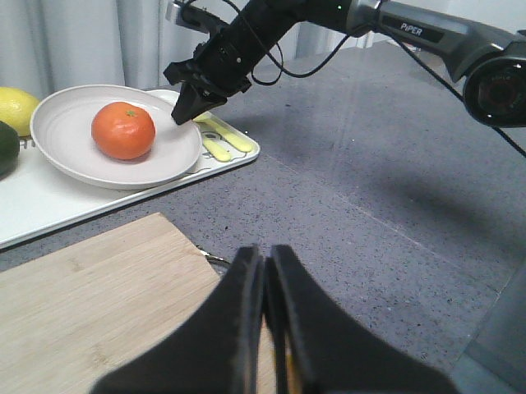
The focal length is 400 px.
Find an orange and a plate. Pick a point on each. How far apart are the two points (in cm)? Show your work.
Orange: pixel (123, 127), depth ~ 47.6 cm
Plate: pixel (61, 119), depth ~ 51.2 cm
Offset in the image plane ~ 9.2 cm
Depth offset = 51.2 - 47.6 = 3.6 cm
Distance = sqrt(offset in the image plane**2 + depth offset**2) = sqrt(9.2**2 + 3.6**2) = 9.9 cm
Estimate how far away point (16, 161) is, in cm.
49.5
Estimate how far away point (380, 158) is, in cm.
62.3
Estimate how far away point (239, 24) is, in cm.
47.5
